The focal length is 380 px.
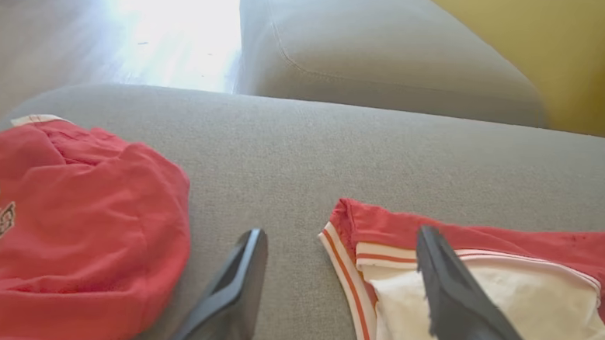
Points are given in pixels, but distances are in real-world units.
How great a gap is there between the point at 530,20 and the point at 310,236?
91.7cm

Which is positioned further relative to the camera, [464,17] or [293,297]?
[464,17]

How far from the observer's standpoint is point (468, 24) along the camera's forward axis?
1.175 meters

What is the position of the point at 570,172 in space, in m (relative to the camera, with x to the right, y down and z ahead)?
(0.295, 0.002, 0.391)

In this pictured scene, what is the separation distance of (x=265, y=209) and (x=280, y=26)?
1.827ft

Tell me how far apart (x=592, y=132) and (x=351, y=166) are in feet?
2.132

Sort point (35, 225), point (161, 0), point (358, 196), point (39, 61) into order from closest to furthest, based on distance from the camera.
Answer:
point (35, 225), point (358, 196), point (39, 61), point (161, 0)

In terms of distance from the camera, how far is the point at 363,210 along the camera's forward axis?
0.260 m

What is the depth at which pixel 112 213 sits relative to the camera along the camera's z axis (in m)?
0.205

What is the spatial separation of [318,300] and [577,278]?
0.158 metres

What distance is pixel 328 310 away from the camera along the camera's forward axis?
8.62 inches

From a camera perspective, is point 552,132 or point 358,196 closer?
point 358,196

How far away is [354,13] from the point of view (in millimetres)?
841

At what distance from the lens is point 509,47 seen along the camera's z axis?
94.4 cm

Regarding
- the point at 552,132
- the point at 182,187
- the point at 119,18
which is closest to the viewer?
the point at 182,187

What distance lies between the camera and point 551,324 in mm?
193

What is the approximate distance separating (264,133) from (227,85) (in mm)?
925

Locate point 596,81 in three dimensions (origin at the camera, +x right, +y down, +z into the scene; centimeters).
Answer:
(55.8, -17.2, 68.1)

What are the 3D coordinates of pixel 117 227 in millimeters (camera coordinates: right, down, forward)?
(-93, 29, 200)

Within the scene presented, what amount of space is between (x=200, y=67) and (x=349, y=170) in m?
1.120

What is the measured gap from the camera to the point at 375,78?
0.644 m

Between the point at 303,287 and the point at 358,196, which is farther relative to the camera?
the point at 358,196

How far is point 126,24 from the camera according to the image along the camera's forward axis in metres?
1.522
